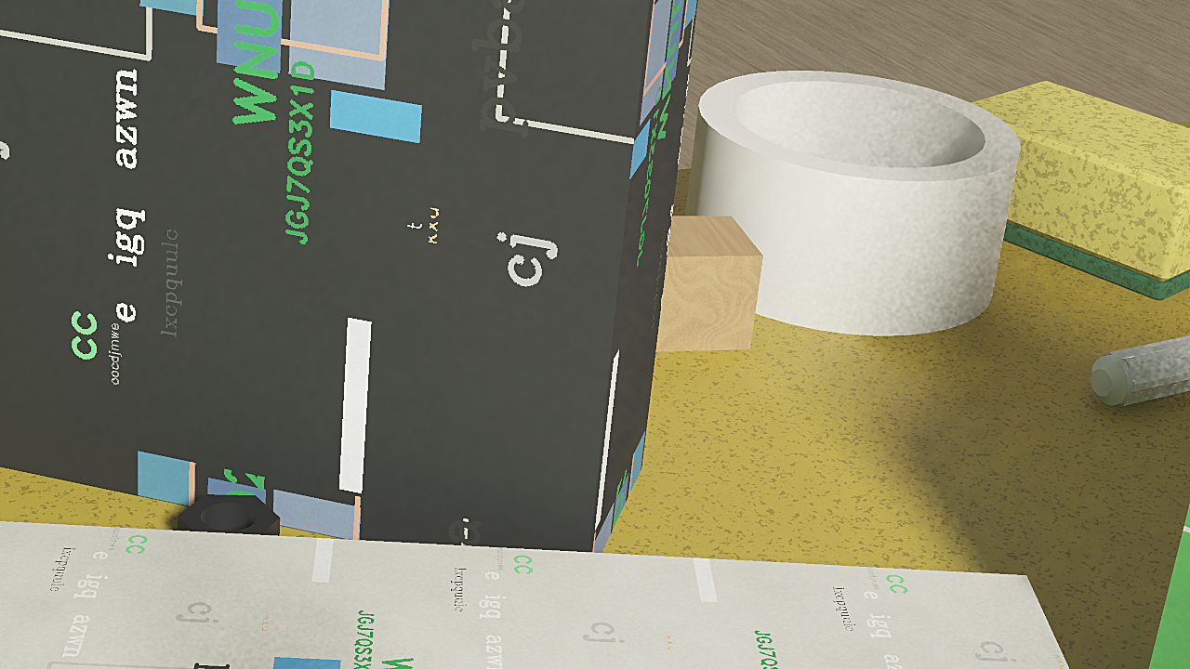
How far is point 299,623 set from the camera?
0.414 m

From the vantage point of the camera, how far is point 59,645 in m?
0.400

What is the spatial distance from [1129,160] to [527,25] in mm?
297

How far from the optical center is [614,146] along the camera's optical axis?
1.382 ft

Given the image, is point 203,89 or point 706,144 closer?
point 203,89

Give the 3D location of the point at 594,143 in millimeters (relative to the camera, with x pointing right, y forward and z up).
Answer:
(0, 422, 39)

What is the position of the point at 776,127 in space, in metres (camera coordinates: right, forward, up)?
(0.058, 0.663, 0.066)

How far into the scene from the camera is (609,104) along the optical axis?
1.371 feet

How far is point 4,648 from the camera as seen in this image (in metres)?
0.397

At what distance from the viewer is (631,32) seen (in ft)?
1.348

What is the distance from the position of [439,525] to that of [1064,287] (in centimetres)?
26.6

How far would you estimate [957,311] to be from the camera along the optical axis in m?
0.614

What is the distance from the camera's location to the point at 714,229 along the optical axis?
59.1cm

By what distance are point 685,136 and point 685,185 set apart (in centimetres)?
270.3

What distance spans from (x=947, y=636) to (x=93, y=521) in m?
0.191

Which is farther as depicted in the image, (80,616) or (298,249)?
(298,249)

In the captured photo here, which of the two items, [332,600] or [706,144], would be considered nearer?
[332,600]

